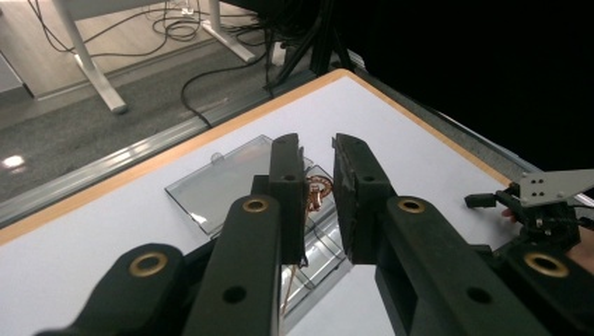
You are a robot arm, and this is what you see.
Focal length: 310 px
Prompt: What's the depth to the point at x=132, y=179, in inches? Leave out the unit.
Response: 17.9

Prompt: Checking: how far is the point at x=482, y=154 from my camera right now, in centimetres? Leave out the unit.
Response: 143.4

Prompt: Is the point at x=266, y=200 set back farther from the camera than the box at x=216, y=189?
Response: no

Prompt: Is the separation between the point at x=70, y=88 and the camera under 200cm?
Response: yes

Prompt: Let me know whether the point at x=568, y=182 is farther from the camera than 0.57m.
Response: no

